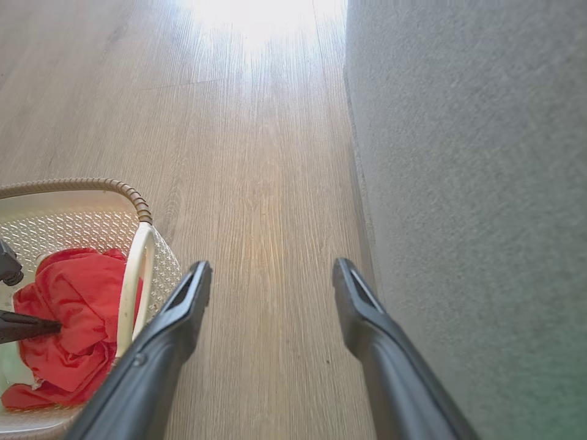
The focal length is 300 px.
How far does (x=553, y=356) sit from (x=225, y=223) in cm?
36.9

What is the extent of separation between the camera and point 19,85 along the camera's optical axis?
61.1cm

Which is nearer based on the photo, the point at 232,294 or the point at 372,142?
the point at 372,142

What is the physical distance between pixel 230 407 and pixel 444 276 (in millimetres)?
279

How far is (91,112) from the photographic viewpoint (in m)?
0.544

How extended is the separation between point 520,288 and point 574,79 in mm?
67

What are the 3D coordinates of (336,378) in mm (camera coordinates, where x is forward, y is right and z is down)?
(329, 46, 171)

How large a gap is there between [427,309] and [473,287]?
48 millimetres

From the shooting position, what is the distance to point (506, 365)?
0.374ft

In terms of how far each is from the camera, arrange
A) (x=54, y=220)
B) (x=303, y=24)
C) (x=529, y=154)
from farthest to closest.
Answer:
(x=303, y=24)
(x=54, y=220)
(x=529, y=154)

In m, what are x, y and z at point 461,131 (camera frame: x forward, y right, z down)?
(0.142, 0.076, -0.040)

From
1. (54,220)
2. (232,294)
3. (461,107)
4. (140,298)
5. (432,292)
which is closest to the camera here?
(461,107)

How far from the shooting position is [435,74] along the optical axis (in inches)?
6.37

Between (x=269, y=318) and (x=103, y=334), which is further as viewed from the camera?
(x=269, y=318)

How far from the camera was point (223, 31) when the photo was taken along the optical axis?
0.618 meters

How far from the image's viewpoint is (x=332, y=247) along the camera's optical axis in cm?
39.4

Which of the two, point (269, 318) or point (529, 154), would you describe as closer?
point (529, 154)

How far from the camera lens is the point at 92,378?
0.283 meters

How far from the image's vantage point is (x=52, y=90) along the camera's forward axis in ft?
1.935

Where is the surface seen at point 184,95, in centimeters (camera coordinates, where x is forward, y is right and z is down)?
(54.1, -20.2, -23.0)

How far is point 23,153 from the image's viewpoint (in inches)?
20.31

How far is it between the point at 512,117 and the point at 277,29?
615 mm

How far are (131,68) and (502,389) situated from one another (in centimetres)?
73.8
